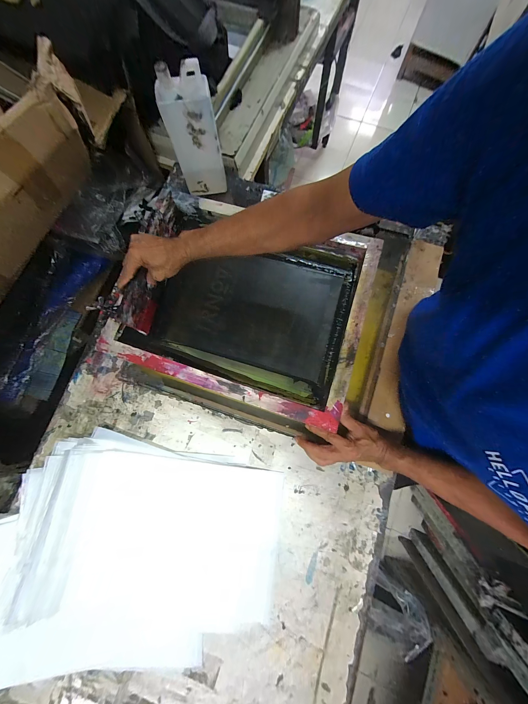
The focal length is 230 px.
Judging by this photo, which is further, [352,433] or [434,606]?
[434,606]

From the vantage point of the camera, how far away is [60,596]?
38.5 cm

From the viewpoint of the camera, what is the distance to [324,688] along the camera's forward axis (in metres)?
0.393

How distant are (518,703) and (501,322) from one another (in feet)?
3.553

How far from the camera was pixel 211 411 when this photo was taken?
49.3cm

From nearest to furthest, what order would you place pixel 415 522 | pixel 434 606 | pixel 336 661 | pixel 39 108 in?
pixel 39 108
pixel 336 661
pixel 434 606
pixel 415 522

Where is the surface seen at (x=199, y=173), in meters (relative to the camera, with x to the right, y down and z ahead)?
(-0.148, -0.409, 0.529)

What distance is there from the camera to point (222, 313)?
0.514 m

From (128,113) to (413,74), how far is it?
6.897 ft

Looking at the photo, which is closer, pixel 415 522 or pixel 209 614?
pixel 209 614

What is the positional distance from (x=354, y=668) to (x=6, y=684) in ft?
1.923

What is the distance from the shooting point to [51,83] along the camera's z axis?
12.15 inches

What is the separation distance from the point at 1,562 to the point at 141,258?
580 millimetres

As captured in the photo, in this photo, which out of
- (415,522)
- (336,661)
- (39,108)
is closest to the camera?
(39,108)

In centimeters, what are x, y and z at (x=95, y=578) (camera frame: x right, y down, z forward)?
(-29.5, 39.7, 40.5)

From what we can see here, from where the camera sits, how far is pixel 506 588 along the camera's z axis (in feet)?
2.199

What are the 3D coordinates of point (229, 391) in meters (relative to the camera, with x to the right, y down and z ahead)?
(-0.066, 0.075, 0.439)

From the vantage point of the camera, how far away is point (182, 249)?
399 mm

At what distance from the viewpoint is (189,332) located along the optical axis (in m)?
0.508

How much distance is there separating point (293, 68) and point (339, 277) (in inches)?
29.38

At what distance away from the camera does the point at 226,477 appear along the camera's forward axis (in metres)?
0.468

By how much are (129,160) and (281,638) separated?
1.133m
